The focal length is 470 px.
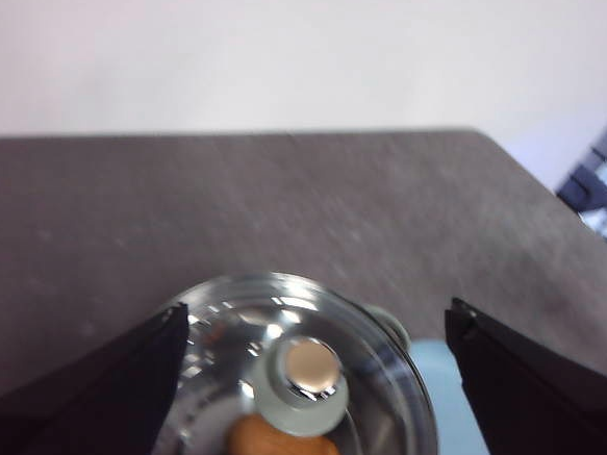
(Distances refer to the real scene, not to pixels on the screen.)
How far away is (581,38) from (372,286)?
2.926 feet

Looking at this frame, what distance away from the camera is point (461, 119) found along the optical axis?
1.138m

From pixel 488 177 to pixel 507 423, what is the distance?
990 millimetres

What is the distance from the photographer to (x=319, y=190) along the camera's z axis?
800 millimetres

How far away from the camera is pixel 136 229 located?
0.619 metres

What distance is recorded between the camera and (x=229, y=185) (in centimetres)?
73.7

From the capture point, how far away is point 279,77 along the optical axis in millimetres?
817

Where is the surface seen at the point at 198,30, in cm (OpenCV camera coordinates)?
(-15.3, -28.7, 69.2)

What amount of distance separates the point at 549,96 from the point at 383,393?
44.02 inches

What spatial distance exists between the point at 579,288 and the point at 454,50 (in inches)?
20.46

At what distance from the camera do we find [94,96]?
2.286 ft

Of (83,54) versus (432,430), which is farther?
(83,54)

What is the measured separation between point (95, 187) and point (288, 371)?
459 millimetres

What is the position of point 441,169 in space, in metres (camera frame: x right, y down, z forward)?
(0.290, -0.122, 0.981)

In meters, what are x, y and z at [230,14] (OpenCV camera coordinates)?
(-0.107, -0.313, 0.695)

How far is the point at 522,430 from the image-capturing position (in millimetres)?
95

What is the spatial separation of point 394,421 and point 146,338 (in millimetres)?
333

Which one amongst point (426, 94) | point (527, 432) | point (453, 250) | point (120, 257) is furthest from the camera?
point (426, 94)

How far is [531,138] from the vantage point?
4.422 feet

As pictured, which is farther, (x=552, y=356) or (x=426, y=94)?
(x=426, y=94)

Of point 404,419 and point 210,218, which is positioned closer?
point 404,419

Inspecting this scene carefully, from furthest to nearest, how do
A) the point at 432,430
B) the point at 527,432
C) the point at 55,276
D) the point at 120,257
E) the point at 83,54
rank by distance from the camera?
1. the point at 83,54
2. the point at 120,257
3. the point at 55,276
4. the point at 432,430
5. the point at 527,432

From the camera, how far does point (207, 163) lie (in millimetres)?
763
